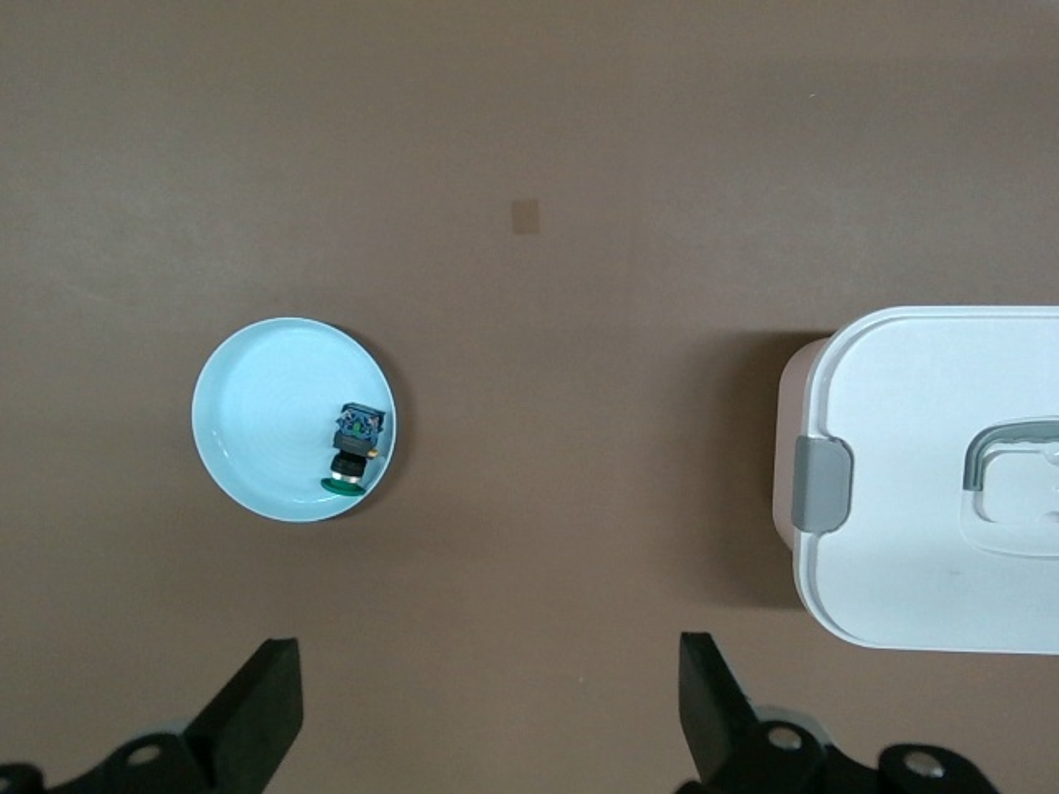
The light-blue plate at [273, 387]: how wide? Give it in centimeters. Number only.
18.4
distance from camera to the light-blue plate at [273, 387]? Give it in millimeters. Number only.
586
